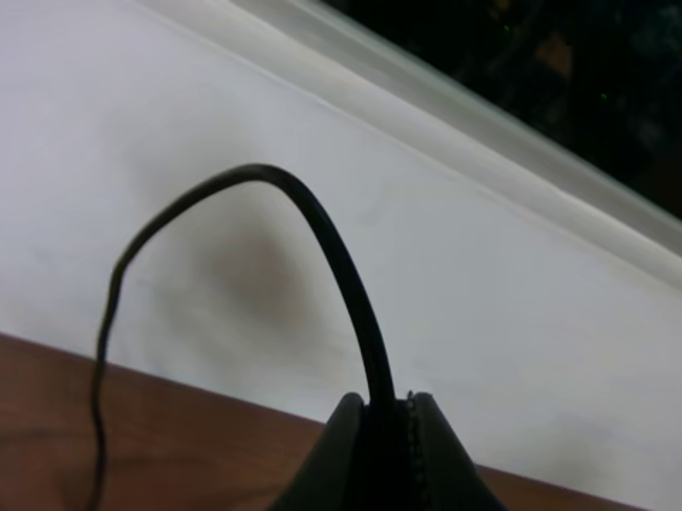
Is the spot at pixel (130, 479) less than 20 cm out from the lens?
no
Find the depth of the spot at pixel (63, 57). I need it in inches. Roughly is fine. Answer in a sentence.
Looking through the camera, the spot at pixel (63, 57) is about 10 in away.
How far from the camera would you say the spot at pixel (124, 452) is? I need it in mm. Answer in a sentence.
Measured from the camera, the spot at pixel (124, 452) is 427 mm away.
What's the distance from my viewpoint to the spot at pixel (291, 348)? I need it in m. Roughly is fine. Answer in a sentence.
Seen from the camera, the spot at pixel (291, 348) lies at a depth of 0.42 m.
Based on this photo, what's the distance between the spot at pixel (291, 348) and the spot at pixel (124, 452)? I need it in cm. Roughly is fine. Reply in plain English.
Straight-line distance, the spot at pixel (291, 348) to the spot at pixel (124, 452): 17 cm.
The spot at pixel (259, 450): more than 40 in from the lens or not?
no
